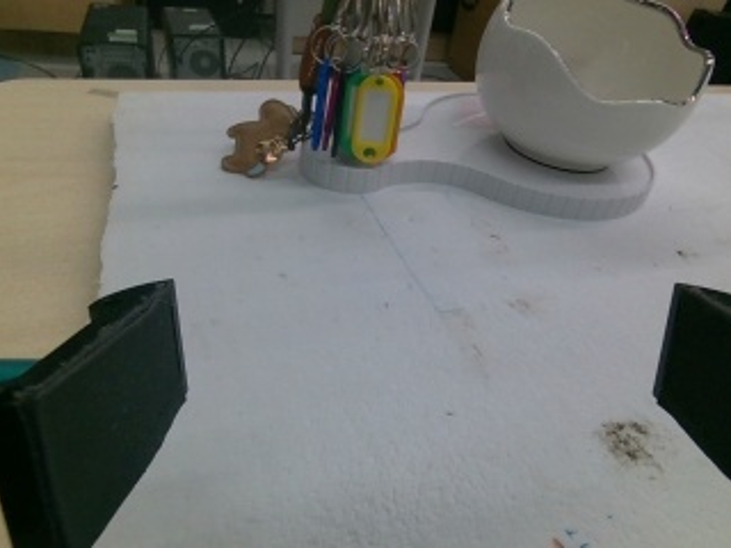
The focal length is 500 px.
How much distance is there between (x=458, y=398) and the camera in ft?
0.616

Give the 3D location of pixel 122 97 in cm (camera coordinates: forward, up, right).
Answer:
(35.3, 12.6, -17.3)

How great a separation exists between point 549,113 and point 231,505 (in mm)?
256

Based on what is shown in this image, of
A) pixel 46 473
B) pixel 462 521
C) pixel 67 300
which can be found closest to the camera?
pixel 46 473

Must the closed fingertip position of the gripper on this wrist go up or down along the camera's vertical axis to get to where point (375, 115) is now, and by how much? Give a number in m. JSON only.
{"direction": "up", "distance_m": 0.093}

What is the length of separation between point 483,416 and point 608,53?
0.295 metres

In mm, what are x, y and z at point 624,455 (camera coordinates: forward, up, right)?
(177, -66, 94)

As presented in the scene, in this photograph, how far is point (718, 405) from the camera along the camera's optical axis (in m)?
0.078

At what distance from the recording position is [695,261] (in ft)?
0.931

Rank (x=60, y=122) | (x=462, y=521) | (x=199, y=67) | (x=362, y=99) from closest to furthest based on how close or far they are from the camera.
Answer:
(x=462, y=521) < (x=362, y=99) < (x=60, y=122) < (x=199, y=67)

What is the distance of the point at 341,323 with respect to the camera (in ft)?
0.689

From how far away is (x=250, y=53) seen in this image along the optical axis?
87.69 inches

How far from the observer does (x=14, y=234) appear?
0.254 meters

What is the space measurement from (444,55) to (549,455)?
2789 millimetres

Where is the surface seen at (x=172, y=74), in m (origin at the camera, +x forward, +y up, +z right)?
(1.538, 0.621, -0.599)

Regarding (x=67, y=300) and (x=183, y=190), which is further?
(x=183, y=190)

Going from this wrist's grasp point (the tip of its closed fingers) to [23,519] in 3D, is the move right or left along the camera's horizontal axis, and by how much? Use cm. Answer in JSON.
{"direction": "left", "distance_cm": 4.8}

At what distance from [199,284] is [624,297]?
8.11 inches

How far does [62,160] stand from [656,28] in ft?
1.291

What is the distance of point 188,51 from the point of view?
148.9 cm

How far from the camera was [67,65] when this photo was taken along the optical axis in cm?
201.6

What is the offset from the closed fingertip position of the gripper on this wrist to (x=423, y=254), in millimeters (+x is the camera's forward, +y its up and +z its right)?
(141, 17, 19)

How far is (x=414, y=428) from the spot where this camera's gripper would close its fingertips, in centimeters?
7.9

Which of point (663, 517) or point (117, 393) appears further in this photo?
point (663, 517)

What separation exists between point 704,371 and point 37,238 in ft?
0.934

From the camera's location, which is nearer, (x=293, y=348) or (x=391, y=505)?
(x=391, y=505)

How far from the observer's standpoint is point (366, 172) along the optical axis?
0.946 ft
